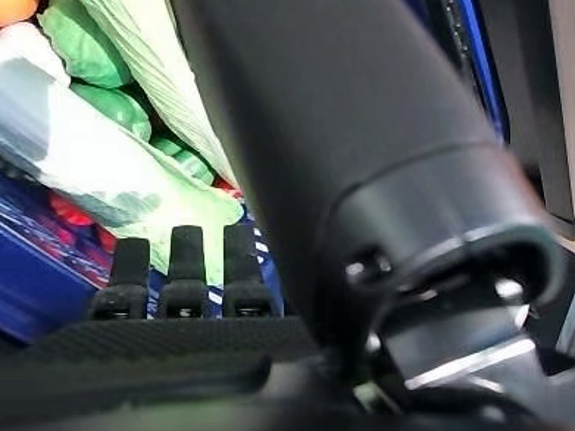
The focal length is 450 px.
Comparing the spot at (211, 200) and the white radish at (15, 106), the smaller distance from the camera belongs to the white radish at (15, 106).
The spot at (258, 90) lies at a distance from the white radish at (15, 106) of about 10.9 in.
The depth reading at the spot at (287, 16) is 2.6 in.
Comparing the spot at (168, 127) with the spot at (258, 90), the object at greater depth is the spot at (168, 127).
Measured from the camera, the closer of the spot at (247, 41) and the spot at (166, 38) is the spot at (247, 41).
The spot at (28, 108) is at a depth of 10.9 in.
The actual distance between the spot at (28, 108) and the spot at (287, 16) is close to 10.9 in.
